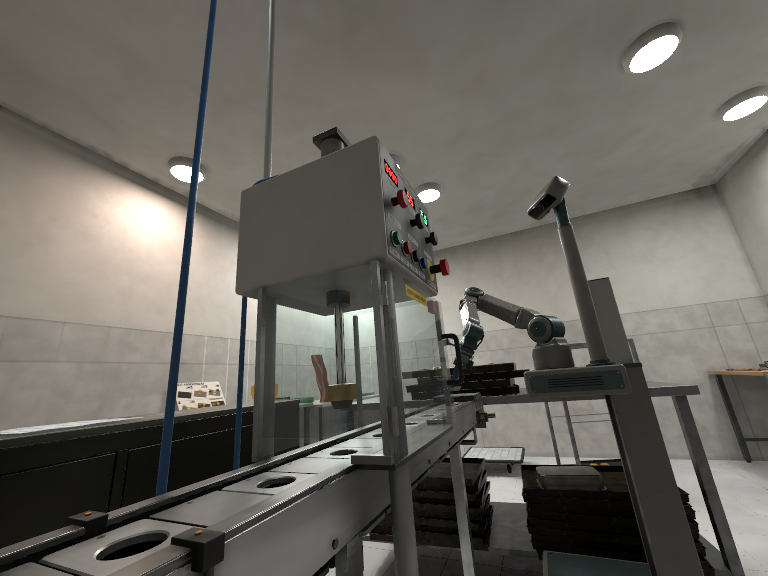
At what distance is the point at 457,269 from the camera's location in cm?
456.1

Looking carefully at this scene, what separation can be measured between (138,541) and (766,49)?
361.6 centimetres

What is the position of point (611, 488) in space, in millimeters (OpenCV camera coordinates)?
(1016, 896, 1409)

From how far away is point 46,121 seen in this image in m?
2.101

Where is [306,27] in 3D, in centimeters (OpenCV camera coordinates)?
(-41.1, -138.2, 167.3)

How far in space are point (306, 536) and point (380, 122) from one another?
2.477m

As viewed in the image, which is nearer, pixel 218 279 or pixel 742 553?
pixel 742 553

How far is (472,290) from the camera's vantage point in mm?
1566

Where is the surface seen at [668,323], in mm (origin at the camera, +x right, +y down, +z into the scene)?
(3082, 385, 3417)

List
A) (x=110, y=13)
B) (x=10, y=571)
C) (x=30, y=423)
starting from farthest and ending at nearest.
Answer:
(x=30, y=423) → (x=110, y=13) → (x=10, y=571)

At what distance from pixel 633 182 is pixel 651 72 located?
5.201 feet

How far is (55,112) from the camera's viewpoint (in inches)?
80.39

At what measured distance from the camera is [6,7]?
1491mm

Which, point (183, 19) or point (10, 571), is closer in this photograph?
point (10, 571)

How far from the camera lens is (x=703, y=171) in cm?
327.3

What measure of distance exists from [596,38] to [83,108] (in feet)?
10.497

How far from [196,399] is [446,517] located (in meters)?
2.131

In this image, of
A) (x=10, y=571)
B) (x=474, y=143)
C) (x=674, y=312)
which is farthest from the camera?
(x=674, y=312)

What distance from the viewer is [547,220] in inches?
160.85

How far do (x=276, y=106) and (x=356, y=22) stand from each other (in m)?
0.760

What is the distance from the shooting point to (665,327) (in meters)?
3.420

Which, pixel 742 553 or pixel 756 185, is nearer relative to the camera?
pixel 742 553

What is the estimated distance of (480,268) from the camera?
4.423m
